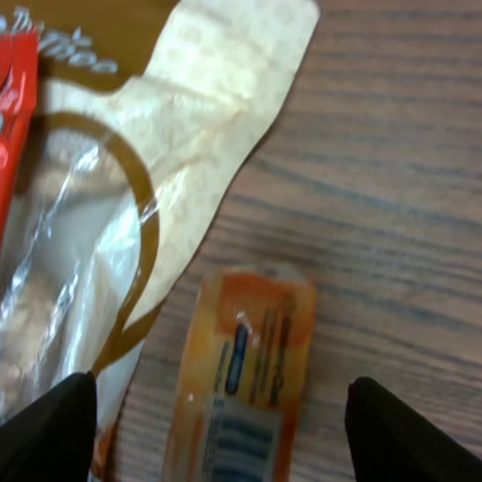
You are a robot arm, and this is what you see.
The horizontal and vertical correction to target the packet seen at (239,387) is 0.003 metres to the right and 0.007 metres up.
